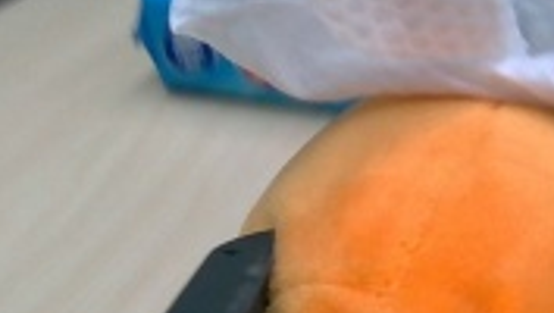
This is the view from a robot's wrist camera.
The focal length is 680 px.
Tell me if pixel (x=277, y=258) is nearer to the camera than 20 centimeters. yes
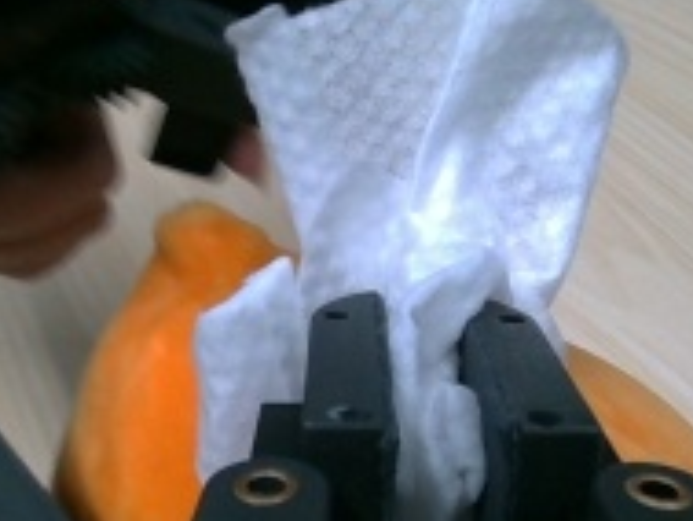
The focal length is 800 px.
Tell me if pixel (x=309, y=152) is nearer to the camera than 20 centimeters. yes
